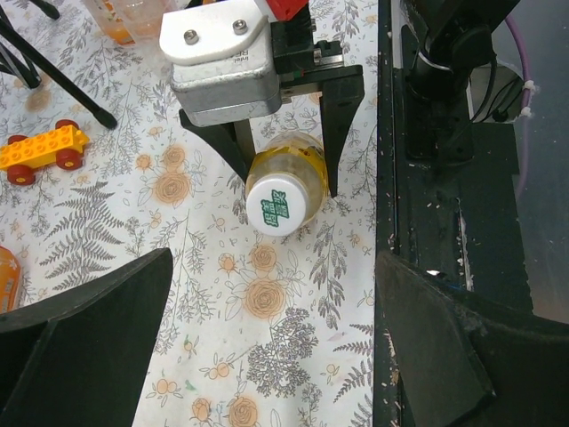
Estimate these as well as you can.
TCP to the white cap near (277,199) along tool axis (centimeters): 3.0
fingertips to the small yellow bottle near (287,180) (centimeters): 3.8
